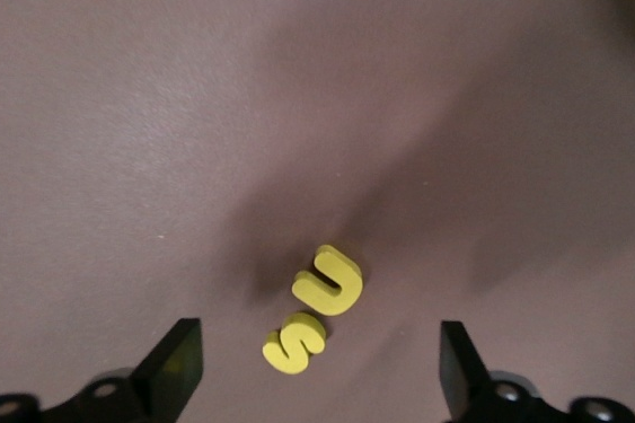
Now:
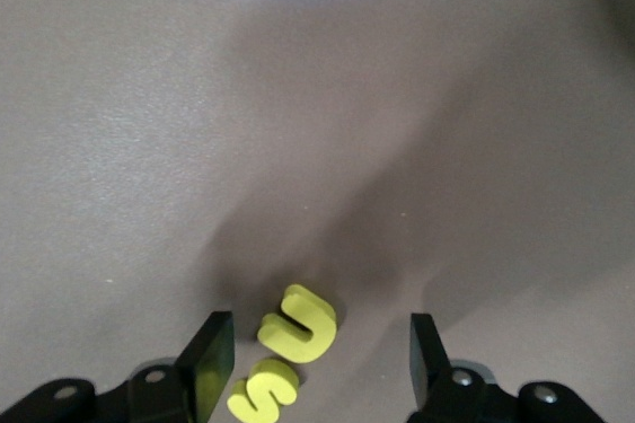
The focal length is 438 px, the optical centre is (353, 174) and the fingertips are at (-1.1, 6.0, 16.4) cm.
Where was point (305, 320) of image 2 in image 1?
[335, 276]
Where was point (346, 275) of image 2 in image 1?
[372, 239]
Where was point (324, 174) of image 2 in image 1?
[355, 145]
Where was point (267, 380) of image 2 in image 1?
[298, 331]
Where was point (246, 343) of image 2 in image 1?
[280, 297]
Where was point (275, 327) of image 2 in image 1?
[307, 282]
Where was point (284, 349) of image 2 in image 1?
[315, 302]
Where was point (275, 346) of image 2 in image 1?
[307, 299]
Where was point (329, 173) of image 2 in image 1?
[360, 144]
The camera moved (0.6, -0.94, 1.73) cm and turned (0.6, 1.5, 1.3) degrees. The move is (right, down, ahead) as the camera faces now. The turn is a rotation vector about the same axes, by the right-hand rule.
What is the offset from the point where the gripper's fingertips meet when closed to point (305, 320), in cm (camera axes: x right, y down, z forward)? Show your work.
In image 1: (335, 276)
Lens distortion: small
Corrected for the turn = (335, 276) rotated by (-0.6, -1.5, -1.3) degrees = (326, 282)
Shift in y = 282 - 320 = -38 px
Pixels from centre = 282 - 174 = 108 px
Depth = (focal length · move down - pixels from centre · move ahead) / shift = (438 · (-0.94) - 108 · 1.73) / (-38) = (-411.72 - 186.84) / (-38) = -598.56 / (-38) = 15.8 cm
Right of the camera = (x - centre x) · depth / focal length = (305 - 353) · 15.8 / 438 = -1.7 cm
Down from the camera = (y - centre y) · depth / focal length = (320 - 174) · 15.8 / 438 = 5.3 cm
From the fingertips = (right, down, depth) - fingertips = (-1.7, 5.3, 15.8) - (-1.1, 6.0, 16.4) = (-0.6, -0.7, -0.6) cm
Between the fingers? yes
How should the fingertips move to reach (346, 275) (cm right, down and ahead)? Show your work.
In image 1: (372, 239)
Lens distortion: small
Corrected for the turn = (372, 239) rotated by (-0.6, -1.5, -1.3) degrees = (362, 243)
Shift in y = 243 - 275 = -32 px
Pixels from centre = 243 - 174 = 69 px
Depth = (focal length · move down - pixels from centre · move ahead) / shift = (438 · (-0.94) - 69 · 1.73) / (-32) = (-411.72 - 119.37) / (-32) = -531.09 / (-32) = 16.6 cm
Right of the camera = (x - centre x) · depth / focal length = (346 - 353) · 16.6 / 438 = -0.3 cm
Down from the camera = (y - centre y) · depth / focal length = (275 - 174) · 16.6 / 438 = 3.8 cm
From the fingertips = (right, down, depth) - fingertips = (-0.3, 3.8, 16.6) - (-1.1, 6.0, 16.4) = (0.8, -2.2, 0.2) cm
Between the fingers? no
